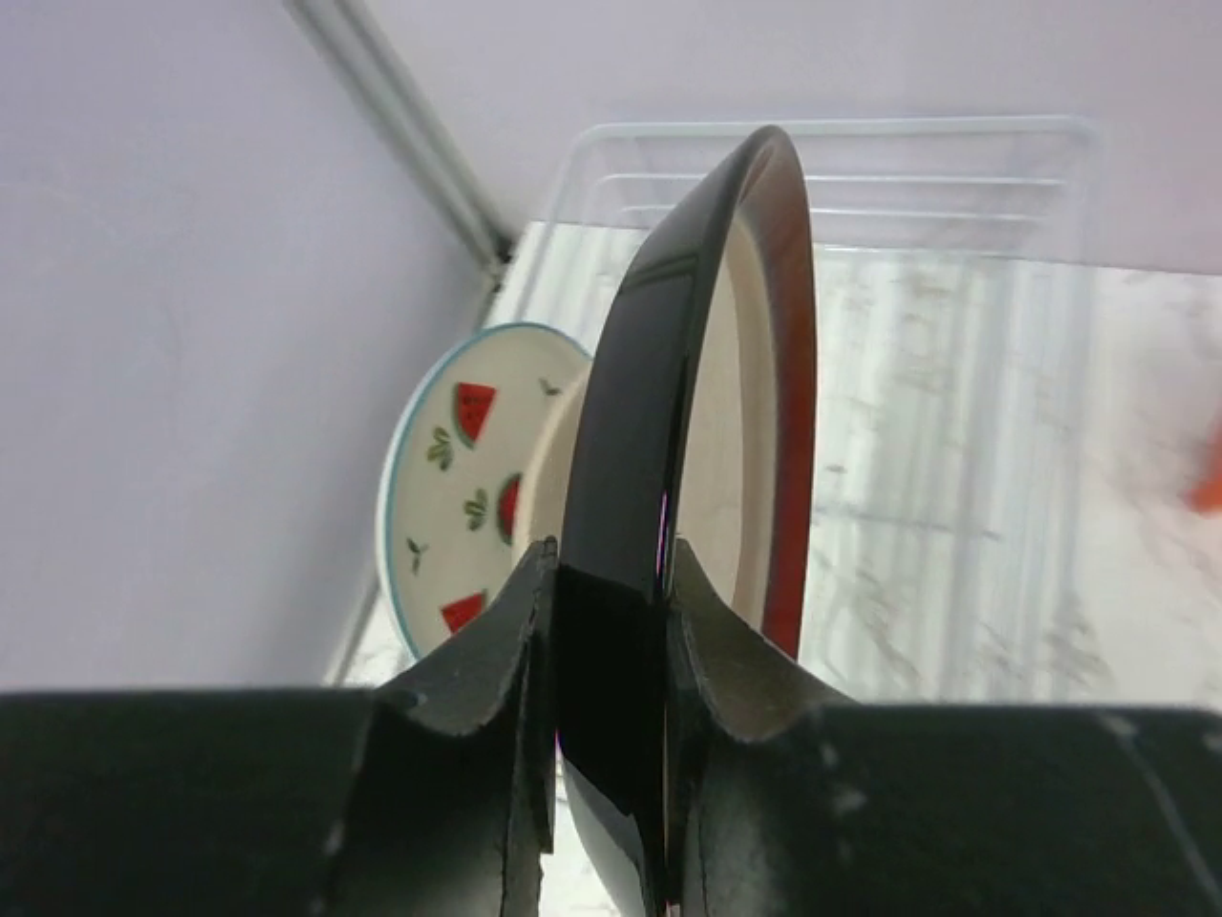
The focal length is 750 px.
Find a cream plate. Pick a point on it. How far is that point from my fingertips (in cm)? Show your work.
Where the fingertips would meet: pixel (613, 555), depth ≈ 14.9 cm
Cream plate: pixel (472, 421), depth ≈ 37.7 cm
Ahead = object depth − fingertip depth = 37.7 − 14.9 = 22.8 cm
Right of the fingertips ≈ -7.4 cm
Down from the fingertips ≈ -3.9 cm
Total distance = √(ahead² + right² + down²) = √(22.8² + (-7.4)² + (-3.9)²) = 24.3 cm
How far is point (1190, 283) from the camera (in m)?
0.46
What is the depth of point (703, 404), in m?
0.22
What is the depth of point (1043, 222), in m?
0.46
